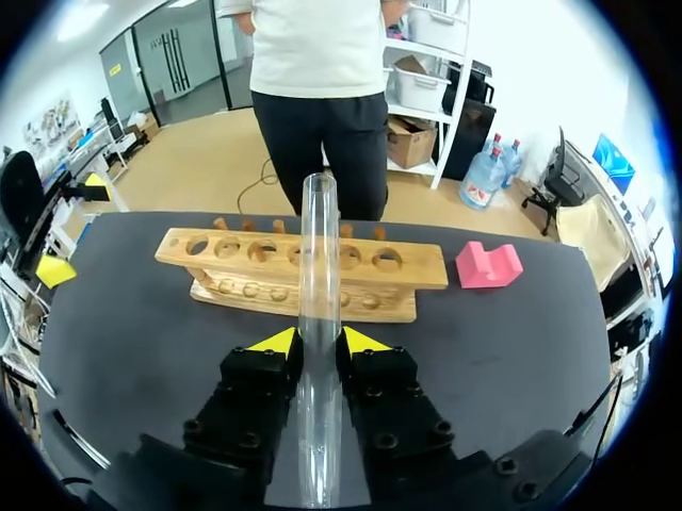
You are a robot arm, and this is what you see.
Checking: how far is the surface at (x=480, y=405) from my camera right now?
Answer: About 146mm.
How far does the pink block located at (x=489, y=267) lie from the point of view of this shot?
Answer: About 204mm.
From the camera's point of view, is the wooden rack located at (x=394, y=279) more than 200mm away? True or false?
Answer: False.
